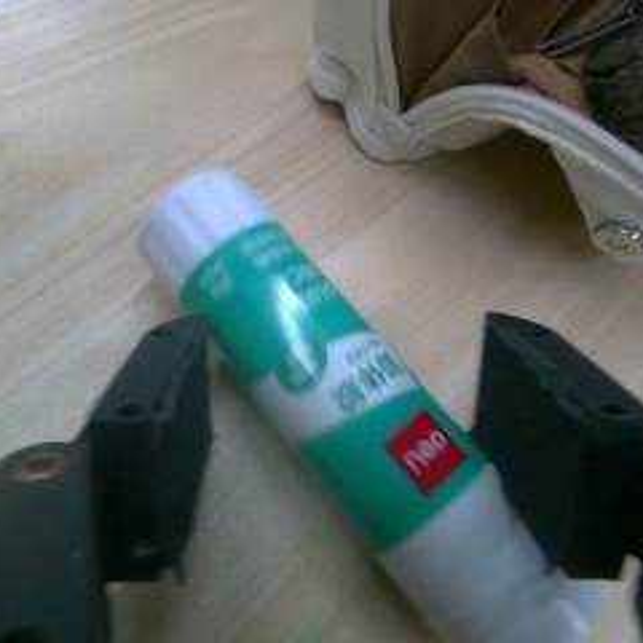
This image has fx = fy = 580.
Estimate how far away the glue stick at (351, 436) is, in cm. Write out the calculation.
True span: about 2.4 cm
Edge pixels: (312, 471), (418, 380)
Apparent span = sqrt((418 - 312)^2 + (471 - 380)^2) = 140 px
Distance = focal length * true span / apparent span = 580 * 2.4 / 140 = 9.9 cm
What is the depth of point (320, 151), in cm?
14.8
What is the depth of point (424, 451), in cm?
8.5
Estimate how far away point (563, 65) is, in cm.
10.9
